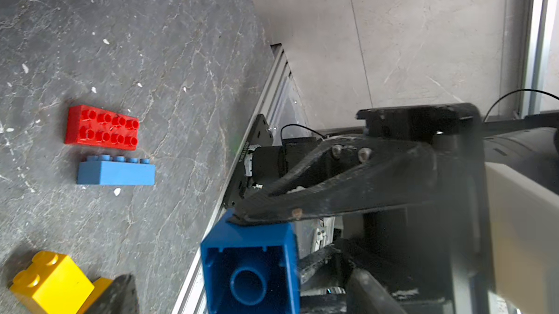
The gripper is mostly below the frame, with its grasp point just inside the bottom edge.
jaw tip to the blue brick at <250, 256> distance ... 24 millimeters
